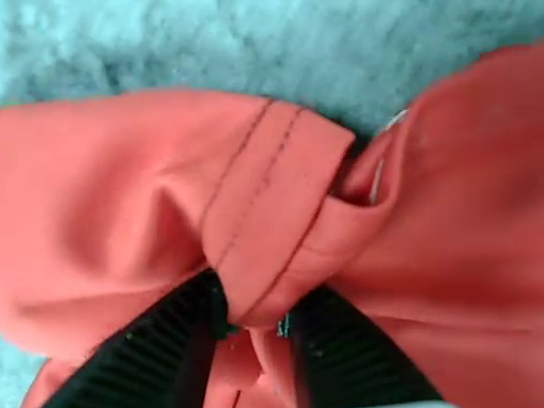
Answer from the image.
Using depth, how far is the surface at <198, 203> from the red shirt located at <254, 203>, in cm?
Around 1.4 centimeters, point to point.
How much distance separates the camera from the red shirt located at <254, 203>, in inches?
Looks like 4.4 inches.
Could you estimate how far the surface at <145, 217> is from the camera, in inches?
Approximately 4.7 inches.
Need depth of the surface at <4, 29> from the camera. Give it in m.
The camera is 0.106 meters from the surface at <4, 29>.
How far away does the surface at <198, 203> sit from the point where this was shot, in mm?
About 115 millimeters from the camera.
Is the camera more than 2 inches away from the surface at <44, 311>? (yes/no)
Yes
